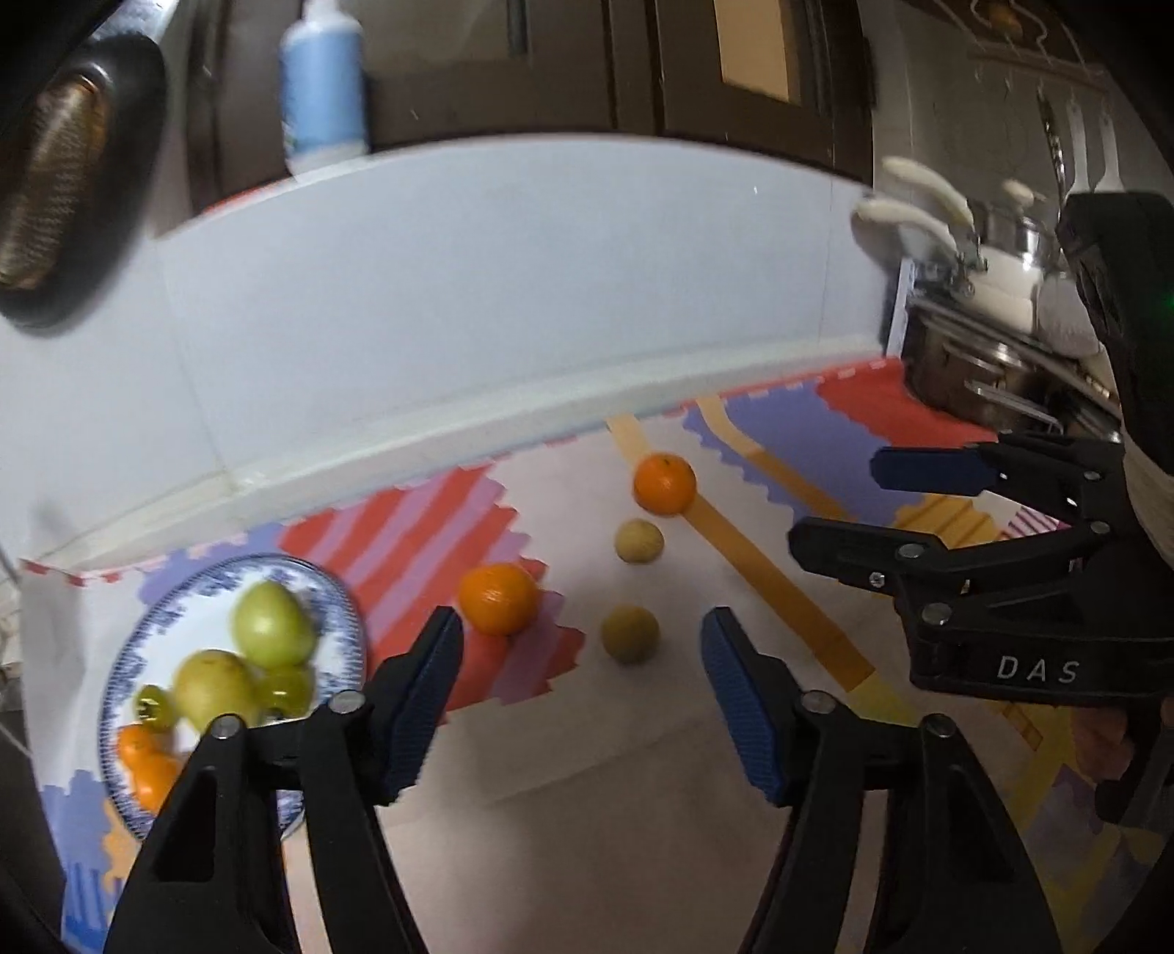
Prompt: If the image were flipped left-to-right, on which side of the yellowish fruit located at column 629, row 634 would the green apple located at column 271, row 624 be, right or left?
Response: right

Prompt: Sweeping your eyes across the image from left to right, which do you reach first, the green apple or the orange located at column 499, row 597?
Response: the green apple

